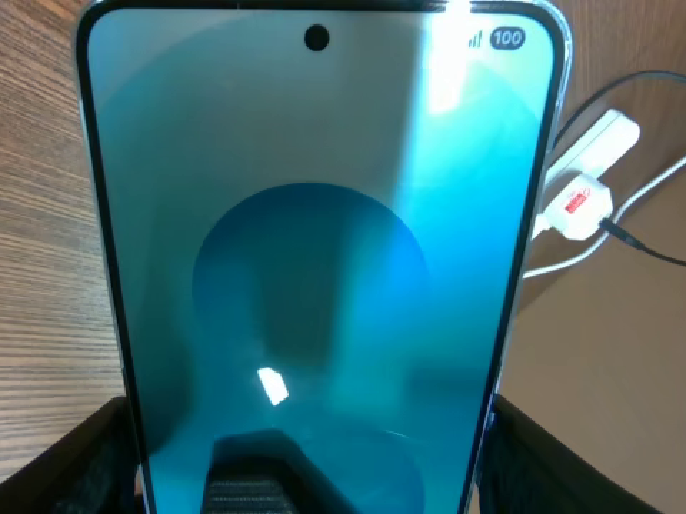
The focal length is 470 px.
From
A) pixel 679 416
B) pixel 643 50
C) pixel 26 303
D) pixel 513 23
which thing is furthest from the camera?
pixel 679 416

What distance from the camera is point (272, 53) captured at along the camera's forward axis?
0.226 ft

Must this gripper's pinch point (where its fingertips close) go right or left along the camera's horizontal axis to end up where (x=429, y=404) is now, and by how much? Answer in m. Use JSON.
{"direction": "right", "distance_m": 0.025}

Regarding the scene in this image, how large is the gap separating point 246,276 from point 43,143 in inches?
4.39

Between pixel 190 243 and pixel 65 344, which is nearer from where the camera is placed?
pixel 190 243

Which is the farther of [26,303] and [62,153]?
[26,303]

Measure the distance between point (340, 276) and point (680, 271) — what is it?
31.78 inches

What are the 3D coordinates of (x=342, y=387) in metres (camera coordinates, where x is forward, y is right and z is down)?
(0.090, 0.000, 0.025)

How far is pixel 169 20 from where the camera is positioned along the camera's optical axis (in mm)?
67

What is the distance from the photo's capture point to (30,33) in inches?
4.82

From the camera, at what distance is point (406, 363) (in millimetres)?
88

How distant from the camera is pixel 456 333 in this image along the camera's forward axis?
0.09m

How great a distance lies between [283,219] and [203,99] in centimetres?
2.3

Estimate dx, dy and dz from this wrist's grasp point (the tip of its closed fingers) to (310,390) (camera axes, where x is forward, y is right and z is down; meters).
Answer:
(-0.005, 0.002, -0.008)

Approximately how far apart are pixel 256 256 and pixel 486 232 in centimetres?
3.9

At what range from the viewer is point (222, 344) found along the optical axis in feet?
0.28

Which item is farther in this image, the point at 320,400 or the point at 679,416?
the point at 679,416

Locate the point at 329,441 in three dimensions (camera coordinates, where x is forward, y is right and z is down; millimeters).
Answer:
(93, -3, 37)

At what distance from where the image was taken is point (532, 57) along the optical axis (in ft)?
0.23

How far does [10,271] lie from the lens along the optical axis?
171mm

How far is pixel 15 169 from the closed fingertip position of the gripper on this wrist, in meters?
0.13

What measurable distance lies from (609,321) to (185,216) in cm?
80.9

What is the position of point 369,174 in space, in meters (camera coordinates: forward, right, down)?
(0.076, 0.004, -0.013)

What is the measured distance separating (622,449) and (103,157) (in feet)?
2.73

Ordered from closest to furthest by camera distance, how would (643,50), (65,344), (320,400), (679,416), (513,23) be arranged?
(513,23), (320,400), (65,344), (643,50), (679,416)

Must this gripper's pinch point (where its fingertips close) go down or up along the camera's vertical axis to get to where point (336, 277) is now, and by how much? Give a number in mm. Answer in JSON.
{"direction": "up", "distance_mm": 30}

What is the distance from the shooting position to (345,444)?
0.09 metres
